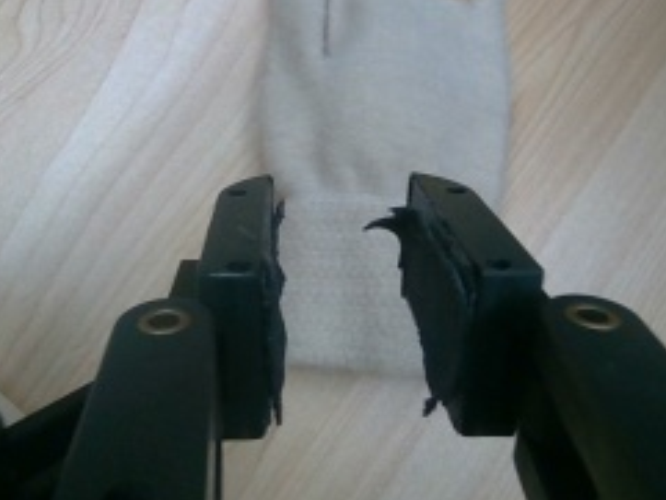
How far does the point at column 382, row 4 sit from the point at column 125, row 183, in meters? Around 0.12m.
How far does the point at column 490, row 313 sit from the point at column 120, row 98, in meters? Around 0.17m.
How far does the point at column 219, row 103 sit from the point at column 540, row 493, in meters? Around 0.17m.
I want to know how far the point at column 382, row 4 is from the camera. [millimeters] 229mm, roughly.
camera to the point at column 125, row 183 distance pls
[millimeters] I'd estimate 202mm.
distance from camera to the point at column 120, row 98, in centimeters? Depth: 21cm.
